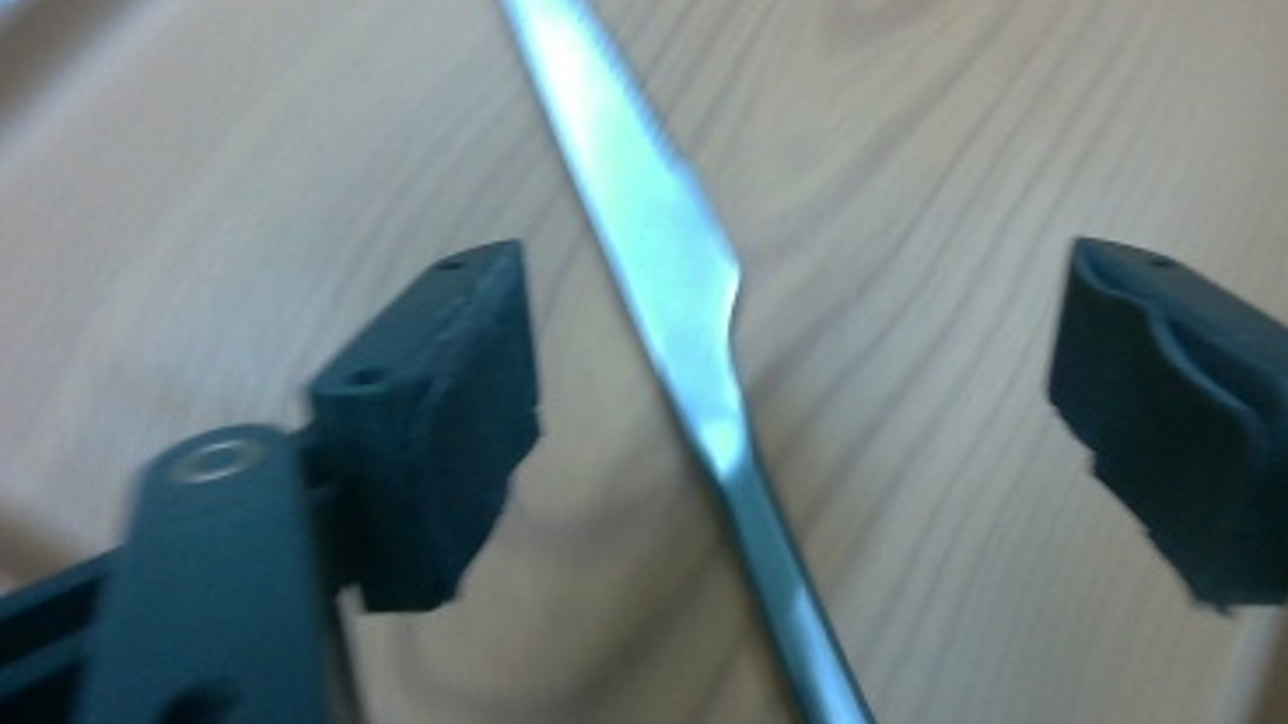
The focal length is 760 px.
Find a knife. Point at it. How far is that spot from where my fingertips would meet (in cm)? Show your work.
Where the fingertips would meet: at (776, 292), depth ≈ 10.8 cm
Knife: at (673, 260), depth ≈ 15.3 cm
Forward = object depth - fingertip depth = 15.3 - 10.8 = 4.5 cm
Right of the fingertips ≈ -1.8 cm
Down from the fingertips ≈ -0.8 cm
Distance = √(forward² + right² + down²) = √(4.5² + (-1.8)² + (-0.8)²) = 4.9 cm
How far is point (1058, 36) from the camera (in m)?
0.18
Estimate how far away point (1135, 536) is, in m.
0.15
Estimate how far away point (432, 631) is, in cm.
13.0
